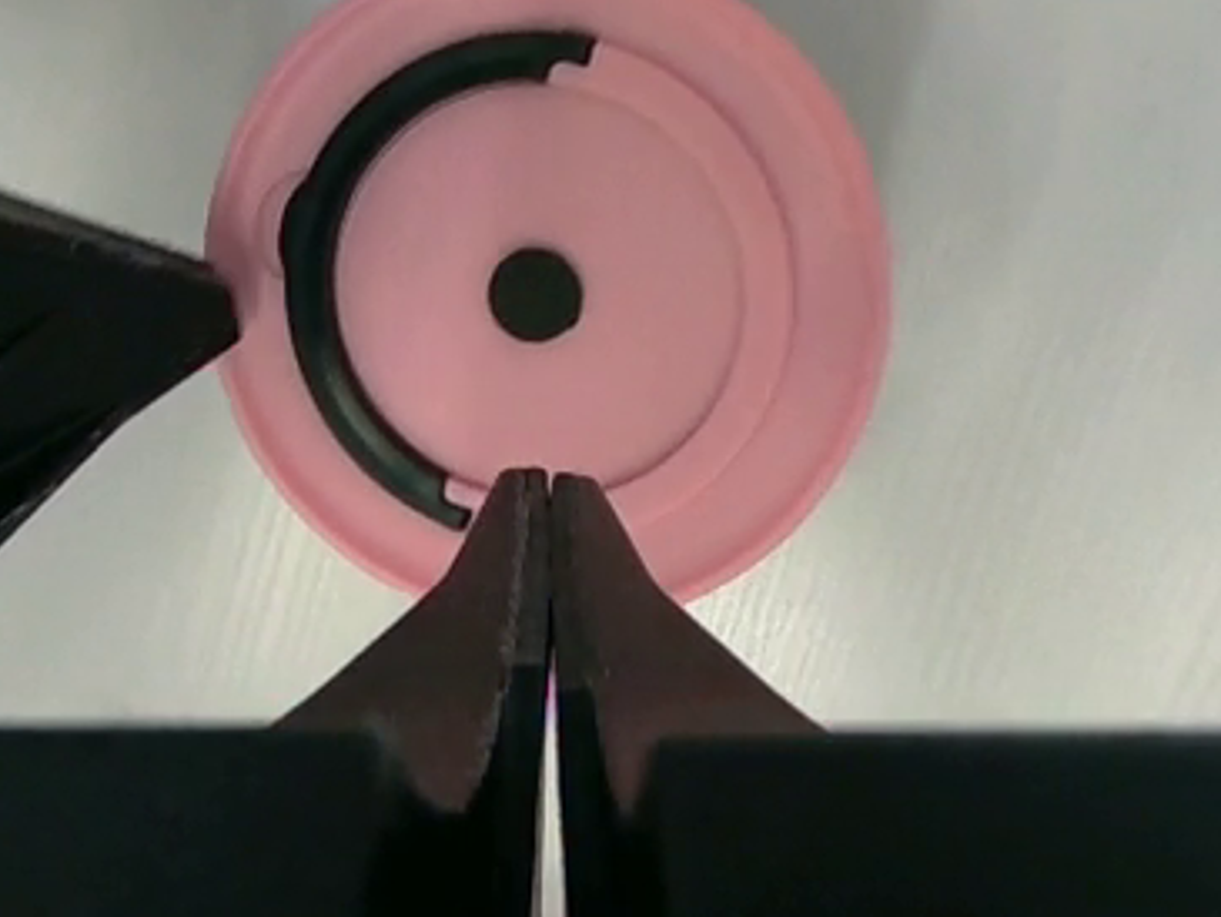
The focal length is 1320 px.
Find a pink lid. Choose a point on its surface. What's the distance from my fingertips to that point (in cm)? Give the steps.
Where the fingertips would meet: pixel (549, 503), depth ~ 14.9 cm
Pink lid: pixel (563, 199), depth ~ 22.6 cm
Forward = object depth - fingertip depth = 22.6 - 14.9 = 7.7 cm
Right of the fingertips ~ 0.1 cm
Down from the fingertips ~ -4.2 cm
Distance = sqrt(forward**2 + right**2 + down**2) = sqrt(7.7**2 + 0.1**2 + (-4.2)**2) = 8.8 cm
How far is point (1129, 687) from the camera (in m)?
0.297
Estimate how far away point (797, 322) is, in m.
0.223
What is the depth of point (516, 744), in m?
0.077
